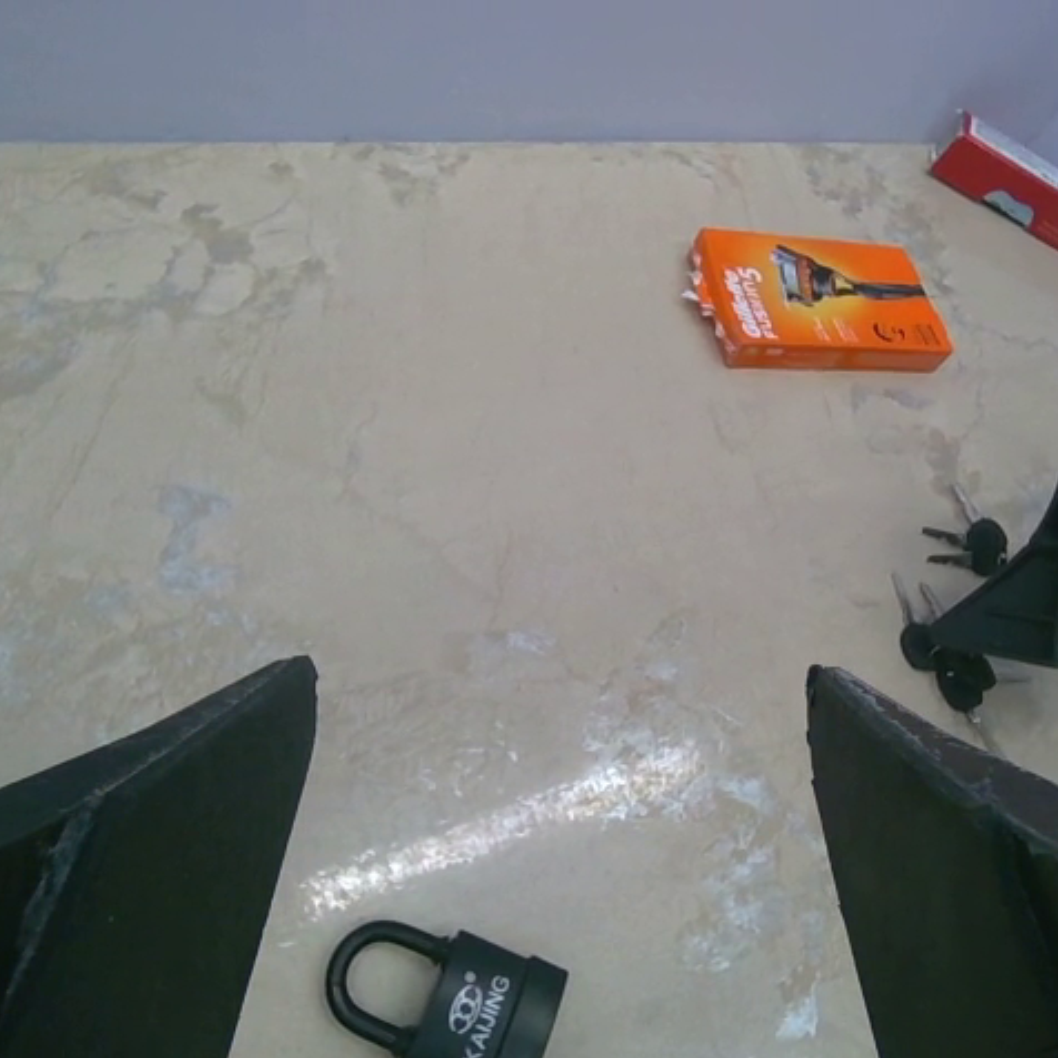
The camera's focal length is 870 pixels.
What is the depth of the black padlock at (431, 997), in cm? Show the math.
Actual size ≈ 8.7 cm
Edge pixels: (328, 982), (554, 1017)
Size in pixels = √((554 - 328)² + (1017 - 982)²) = 229 px
Depth = focal length × actual size / size in pixels = 870 × 8.7 / 229 = 33.1 cm
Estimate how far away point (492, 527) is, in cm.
45.4
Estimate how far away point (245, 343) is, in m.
0.460
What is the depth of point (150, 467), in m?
0.411
